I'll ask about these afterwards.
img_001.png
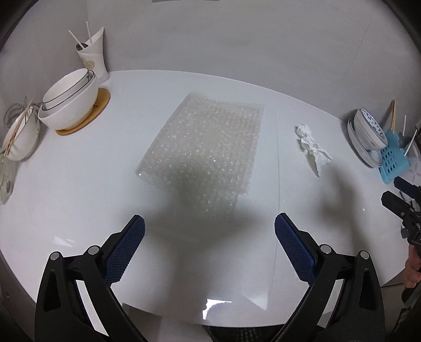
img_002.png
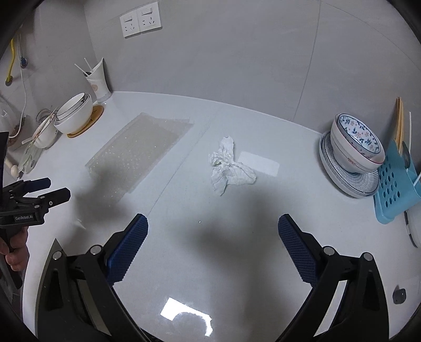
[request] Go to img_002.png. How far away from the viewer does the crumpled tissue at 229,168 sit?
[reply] 11.4 in.
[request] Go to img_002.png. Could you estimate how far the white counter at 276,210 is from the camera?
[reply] 10.2 in.
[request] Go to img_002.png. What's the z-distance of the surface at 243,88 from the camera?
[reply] 14.9 in.
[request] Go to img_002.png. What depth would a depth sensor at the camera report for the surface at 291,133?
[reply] 14.4 in.
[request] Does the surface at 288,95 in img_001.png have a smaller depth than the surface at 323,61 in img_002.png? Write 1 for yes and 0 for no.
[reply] 0
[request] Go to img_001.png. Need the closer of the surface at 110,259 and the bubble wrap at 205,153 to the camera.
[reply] The surface at 110,259.
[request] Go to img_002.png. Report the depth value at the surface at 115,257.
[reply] 2.5 in.
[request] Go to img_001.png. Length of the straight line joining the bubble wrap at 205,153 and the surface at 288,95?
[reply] 13.5 in.
